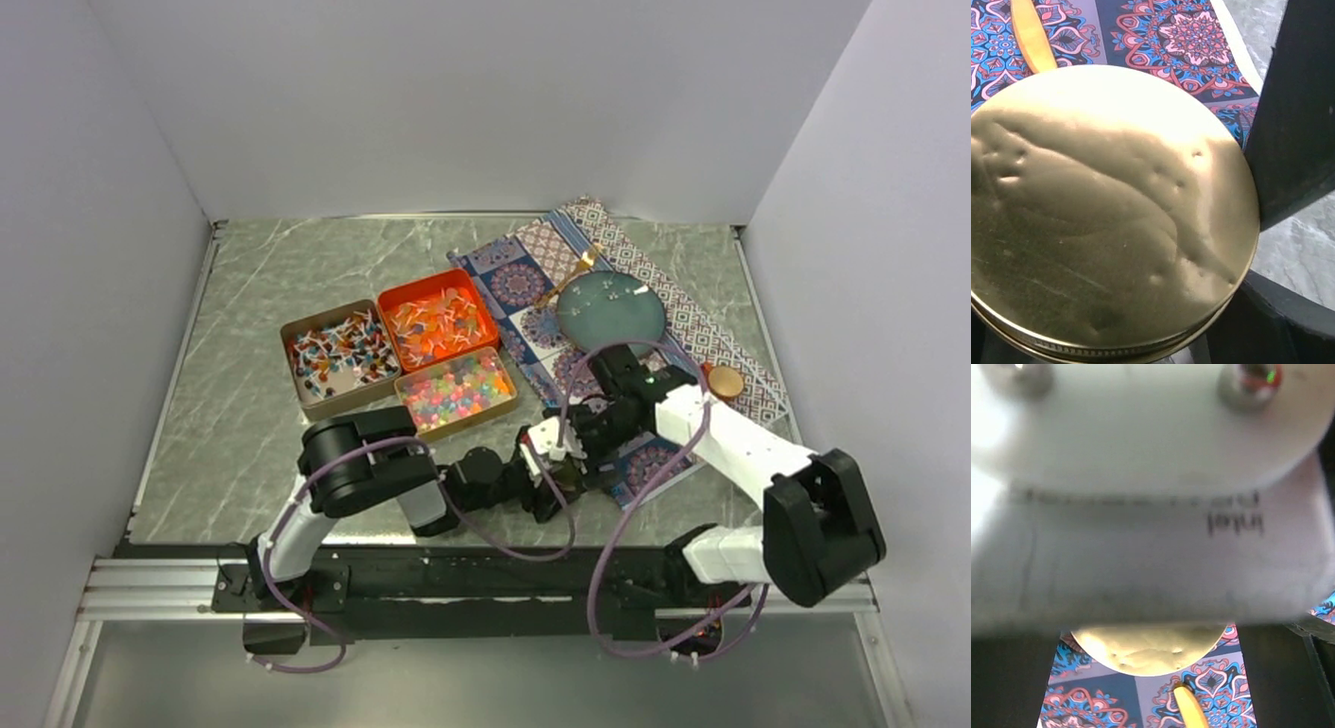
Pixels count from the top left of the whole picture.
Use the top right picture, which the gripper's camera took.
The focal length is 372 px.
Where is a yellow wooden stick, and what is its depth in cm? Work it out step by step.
Position in the image: (1028, 28)
Opposite edges: (1012, 24), (1037, 15)
Apparent span = sqrt((1037 - 1012)^2 + (24 - 15)^2) = 27 px
True span ≈ 1.6 cm
Distance = focal length * true span / apparent span = 372 * 1.6 / 27 = 22.0 cm
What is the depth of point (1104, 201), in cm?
8.9
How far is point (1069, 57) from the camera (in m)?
0.210
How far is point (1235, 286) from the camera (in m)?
0.083
